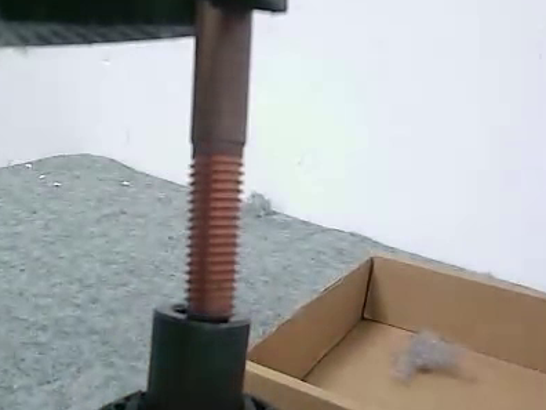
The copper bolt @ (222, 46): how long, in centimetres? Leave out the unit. 5.0
